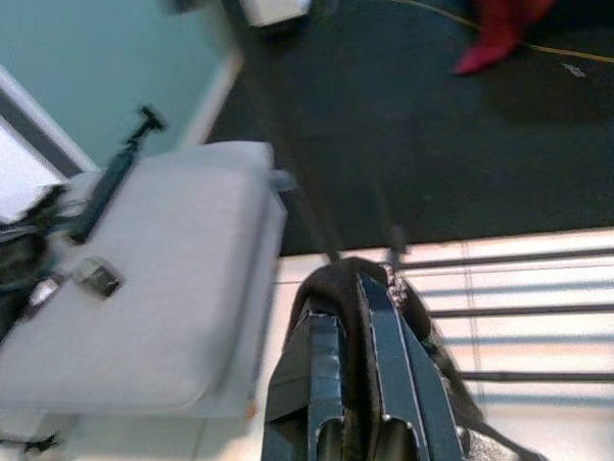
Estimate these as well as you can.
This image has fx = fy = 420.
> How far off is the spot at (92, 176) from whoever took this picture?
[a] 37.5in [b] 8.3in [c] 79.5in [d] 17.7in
[a]
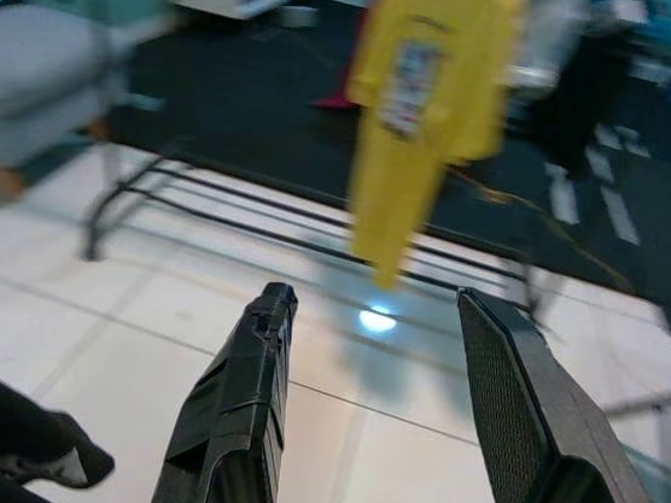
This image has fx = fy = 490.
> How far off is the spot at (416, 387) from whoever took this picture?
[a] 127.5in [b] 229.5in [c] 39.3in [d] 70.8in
[c]
